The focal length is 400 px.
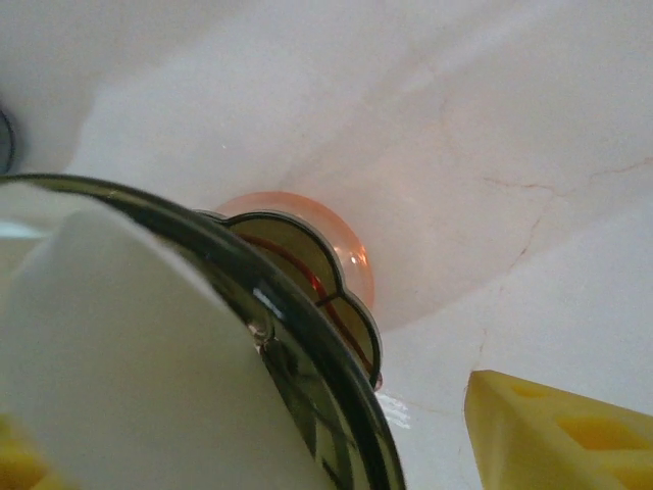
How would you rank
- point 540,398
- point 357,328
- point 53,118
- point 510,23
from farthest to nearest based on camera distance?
point 53,118 → point 510,23 → point 357,328 → point 540,398

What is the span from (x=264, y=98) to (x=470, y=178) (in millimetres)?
117

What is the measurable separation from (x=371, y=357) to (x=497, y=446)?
0.054m

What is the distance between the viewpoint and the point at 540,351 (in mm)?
217

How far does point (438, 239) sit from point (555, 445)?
0.160m

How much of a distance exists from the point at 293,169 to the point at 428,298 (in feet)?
0.331

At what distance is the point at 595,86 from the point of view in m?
0.202

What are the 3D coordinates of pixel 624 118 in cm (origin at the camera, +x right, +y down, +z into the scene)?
(15.3, -6.4, 20.2)

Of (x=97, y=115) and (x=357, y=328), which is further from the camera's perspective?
(x=97, y=115)

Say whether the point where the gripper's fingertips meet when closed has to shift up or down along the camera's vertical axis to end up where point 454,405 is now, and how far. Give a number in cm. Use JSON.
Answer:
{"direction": "down", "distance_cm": 5.6}

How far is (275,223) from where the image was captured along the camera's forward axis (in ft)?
0.439

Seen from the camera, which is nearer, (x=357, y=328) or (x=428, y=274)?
(x=357, y=328)

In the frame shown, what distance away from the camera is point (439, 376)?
22.2cm

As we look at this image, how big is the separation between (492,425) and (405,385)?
150 mm

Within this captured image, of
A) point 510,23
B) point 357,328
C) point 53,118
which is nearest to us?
point 357,328

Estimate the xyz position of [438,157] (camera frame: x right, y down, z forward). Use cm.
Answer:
(6.0, -4.6, 21.1)

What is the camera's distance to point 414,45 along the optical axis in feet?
0.675

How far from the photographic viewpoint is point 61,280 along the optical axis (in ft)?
0.292

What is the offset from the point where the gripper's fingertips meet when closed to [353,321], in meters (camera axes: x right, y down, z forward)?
(0.008, -0.009, 0.037)

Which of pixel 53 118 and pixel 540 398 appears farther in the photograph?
pixel 53 118

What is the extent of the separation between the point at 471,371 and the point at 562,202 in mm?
102

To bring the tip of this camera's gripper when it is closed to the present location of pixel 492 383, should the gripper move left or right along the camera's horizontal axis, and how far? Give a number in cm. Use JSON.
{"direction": "right", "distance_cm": 3.3}

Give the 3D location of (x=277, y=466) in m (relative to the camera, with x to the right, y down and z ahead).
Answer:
(-0.011, 0.051, 0.091)

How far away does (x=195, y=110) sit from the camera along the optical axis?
21.7 cm

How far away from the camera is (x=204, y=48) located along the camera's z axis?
0.698 feet

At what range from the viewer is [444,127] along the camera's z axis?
209 millimetres

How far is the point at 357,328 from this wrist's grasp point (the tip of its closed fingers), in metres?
0.040
